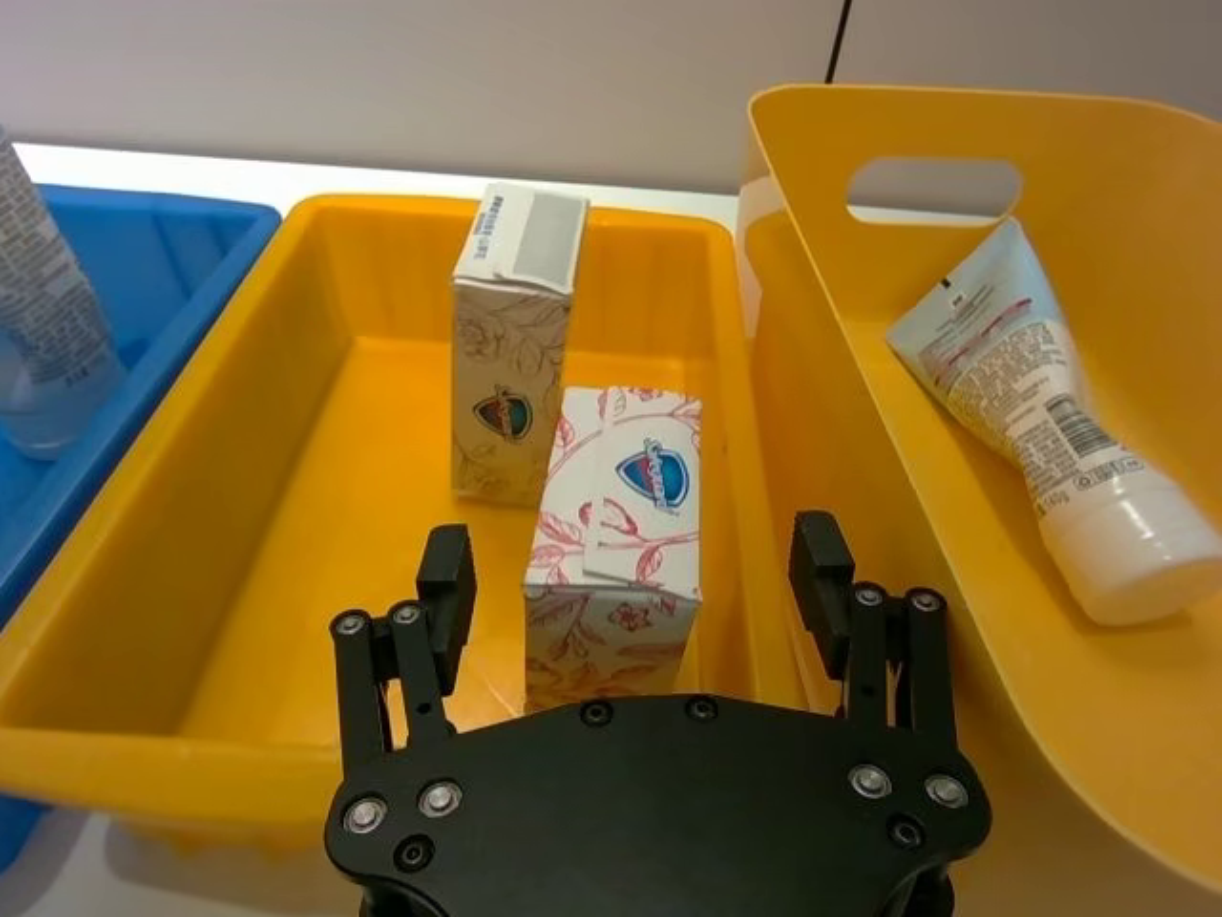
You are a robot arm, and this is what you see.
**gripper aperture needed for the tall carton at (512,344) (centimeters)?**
3.3 cm.

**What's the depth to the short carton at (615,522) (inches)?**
5.9 in.

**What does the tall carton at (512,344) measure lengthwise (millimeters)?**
112 mm.

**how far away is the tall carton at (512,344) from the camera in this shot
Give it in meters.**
0.225 m.

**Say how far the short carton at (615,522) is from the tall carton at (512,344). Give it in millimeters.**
94 mm.

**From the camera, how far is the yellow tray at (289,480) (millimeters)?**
285 mm.

